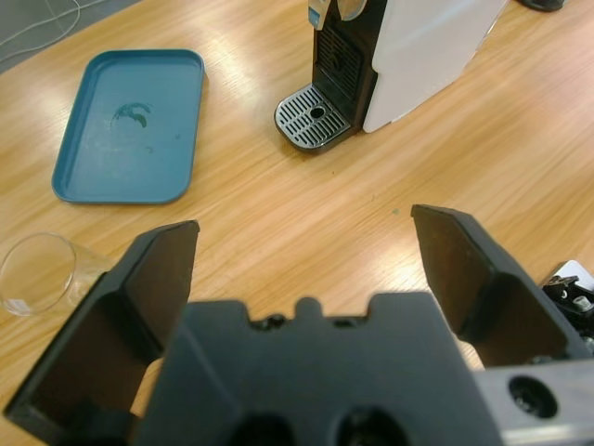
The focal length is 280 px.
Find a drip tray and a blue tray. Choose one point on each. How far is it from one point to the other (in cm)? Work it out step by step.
Drip tray: at (306, 116), depth ≈ 34.9 cm
Blue tray: at (126, 152), depth ≈ 35.7 cm
Offset in the image plane ≈ 23.8 cm
Depth offset = 35.7 - 34.9 = 0.8 cm
Distance = sqrt(offset in the image plane^2 + depth offset^2) = sqrt(23.8^2 + 0.8^2) = 23.8 cm
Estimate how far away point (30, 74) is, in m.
0.390
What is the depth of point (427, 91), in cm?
36.3
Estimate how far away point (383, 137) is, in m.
0.371
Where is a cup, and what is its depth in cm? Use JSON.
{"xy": [48, 273], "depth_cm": 31.4}
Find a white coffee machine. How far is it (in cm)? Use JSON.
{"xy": [386, 55], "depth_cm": 25.1}
